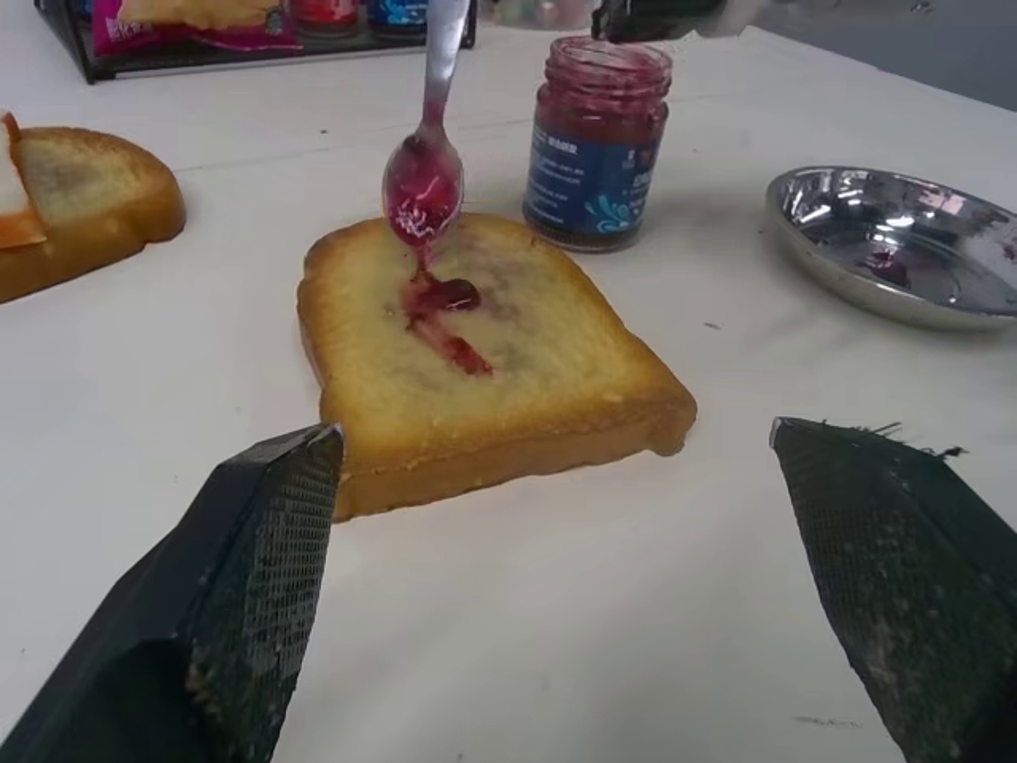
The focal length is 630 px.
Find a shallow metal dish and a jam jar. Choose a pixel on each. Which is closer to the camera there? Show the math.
Shallow metal dish: pixel (912, 250), depth ~ 32.2 cm
Jam jar: pixel (601, 110), depth ~ 25.7 cm
Comparison: 25.7 < 32.2
Closer: jam jar
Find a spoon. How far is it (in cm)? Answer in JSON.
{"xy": [421, 186], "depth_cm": 21.5}
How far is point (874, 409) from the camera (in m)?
0.230
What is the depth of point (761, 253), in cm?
31.5
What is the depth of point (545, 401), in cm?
18.4
